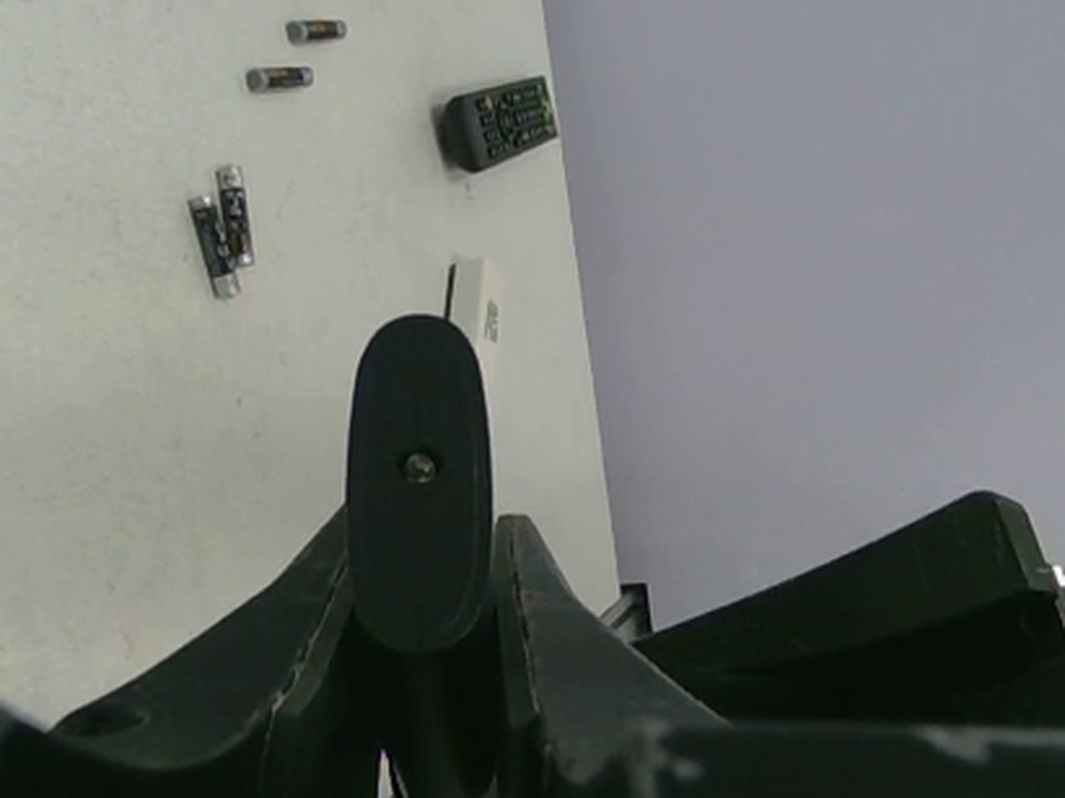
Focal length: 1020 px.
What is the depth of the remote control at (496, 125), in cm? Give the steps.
Actual size ≈ 4.4 cm
Edges: (488, 88), (504, 159)
Size in pixels = √((504 - 488)² + (159 - 88)²) = 73 px
Distance from the camera = focal length · actual size / size in pixels = 1020 · 4.4 / 73 = 61.5 cm
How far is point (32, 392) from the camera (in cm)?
33.8
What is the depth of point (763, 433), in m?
0.797
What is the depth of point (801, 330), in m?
0.776
